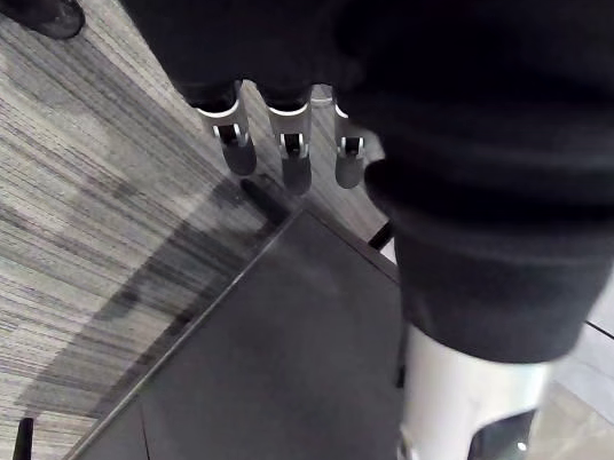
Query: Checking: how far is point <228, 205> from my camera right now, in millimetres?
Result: 735
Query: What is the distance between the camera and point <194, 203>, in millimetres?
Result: 695
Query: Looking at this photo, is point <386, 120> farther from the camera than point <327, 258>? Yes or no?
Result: No.
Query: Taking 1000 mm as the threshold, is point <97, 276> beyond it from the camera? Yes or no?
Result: No.
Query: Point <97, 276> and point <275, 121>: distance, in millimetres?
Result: 656
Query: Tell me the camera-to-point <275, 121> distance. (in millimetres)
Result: 153
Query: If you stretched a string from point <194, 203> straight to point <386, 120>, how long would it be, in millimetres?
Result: 667
